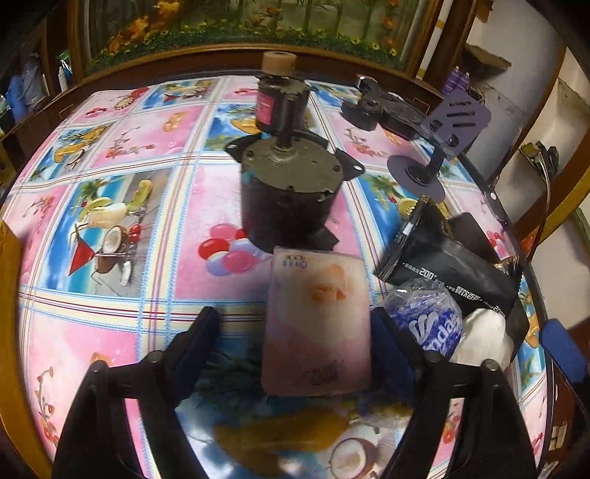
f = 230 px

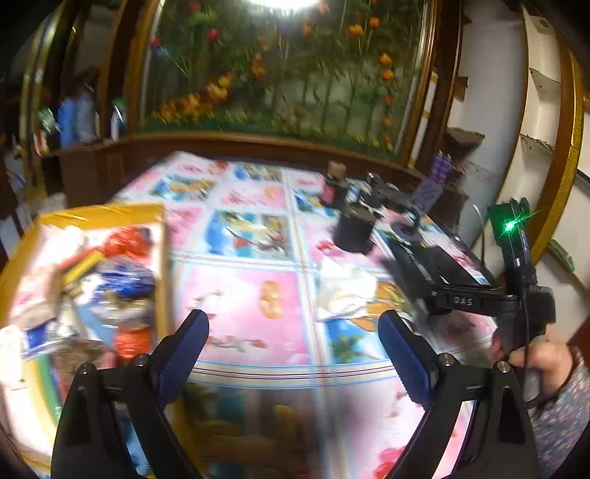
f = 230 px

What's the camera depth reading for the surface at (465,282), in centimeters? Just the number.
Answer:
31.9
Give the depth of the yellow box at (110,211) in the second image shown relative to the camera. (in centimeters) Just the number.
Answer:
24.3
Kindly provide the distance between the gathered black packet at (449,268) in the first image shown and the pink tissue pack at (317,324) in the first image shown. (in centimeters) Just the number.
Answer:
9.9
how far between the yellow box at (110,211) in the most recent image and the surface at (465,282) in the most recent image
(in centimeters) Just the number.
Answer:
58.4
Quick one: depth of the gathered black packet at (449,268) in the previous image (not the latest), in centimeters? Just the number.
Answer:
12.7
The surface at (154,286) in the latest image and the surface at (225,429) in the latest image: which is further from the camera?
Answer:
surface at (154,286) in the latest image
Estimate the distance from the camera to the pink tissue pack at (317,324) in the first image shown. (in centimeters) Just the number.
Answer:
10.6
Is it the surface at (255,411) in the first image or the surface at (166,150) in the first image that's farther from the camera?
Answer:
surface at (166,150) in the first image
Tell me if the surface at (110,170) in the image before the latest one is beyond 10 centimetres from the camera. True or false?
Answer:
true
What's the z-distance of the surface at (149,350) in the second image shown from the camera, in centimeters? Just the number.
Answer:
12.7
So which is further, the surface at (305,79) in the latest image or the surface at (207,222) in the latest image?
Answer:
surface at (305,79) in the latest image
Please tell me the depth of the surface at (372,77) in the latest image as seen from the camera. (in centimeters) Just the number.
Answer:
108.6
